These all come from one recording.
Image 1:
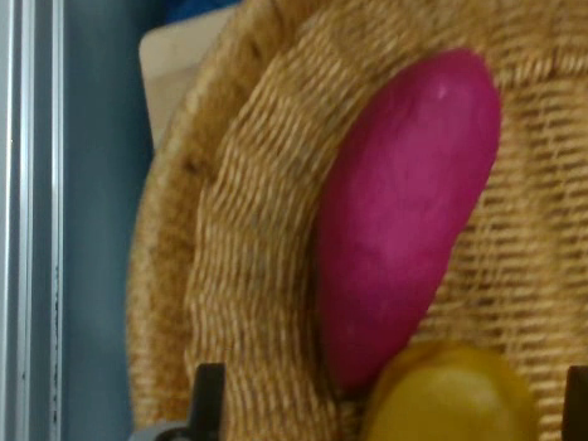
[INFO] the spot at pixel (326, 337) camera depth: 9.9 inches
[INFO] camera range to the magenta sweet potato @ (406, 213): 9.2 inches
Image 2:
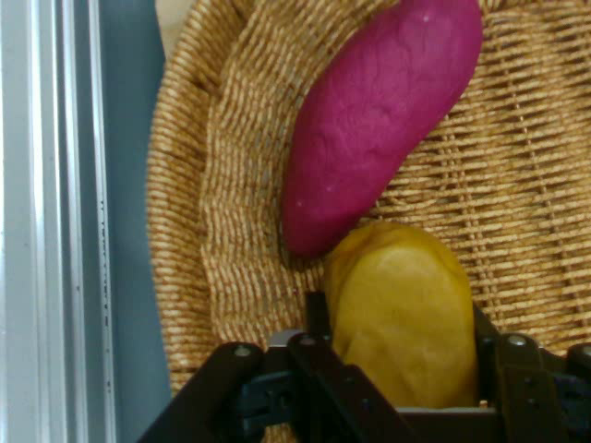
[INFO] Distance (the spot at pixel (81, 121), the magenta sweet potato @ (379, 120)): 7.6 inches
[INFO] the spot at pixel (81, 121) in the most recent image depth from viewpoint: 12.4 inches
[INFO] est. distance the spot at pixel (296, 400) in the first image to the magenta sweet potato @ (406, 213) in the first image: 3.0 inches
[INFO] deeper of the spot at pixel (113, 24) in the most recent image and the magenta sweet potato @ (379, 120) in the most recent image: The spot at pixel (113, 24) in the most recent image
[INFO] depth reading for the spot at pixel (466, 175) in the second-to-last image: 9.4 inches
